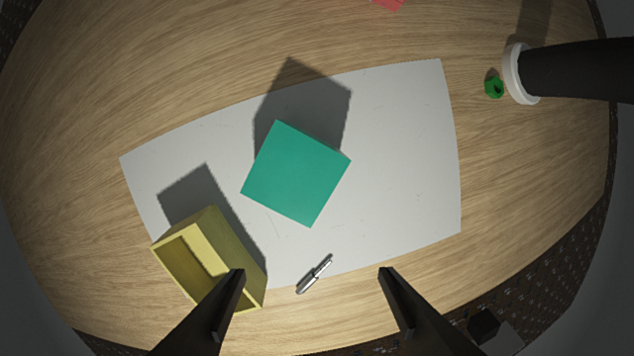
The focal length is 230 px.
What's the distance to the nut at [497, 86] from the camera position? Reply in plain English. Close to 208 mm.
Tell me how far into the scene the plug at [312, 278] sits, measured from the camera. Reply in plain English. Roughly 254 mm from the viewpoint.
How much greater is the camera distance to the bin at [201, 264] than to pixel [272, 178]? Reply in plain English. That's about 82 mm.
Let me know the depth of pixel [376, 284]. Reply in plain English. Approximately 276 mm.
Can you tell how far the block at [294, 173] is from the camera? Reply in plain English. Its depth is about 170 mm.
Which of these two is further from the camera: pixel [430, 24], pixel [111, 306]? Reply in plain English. That would be pixel [111, 306].
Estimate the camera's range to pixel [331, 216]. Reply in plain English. I'd estimate 245 mm.
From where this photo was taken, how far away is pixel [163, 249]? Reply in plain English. Depth: 207 mm.
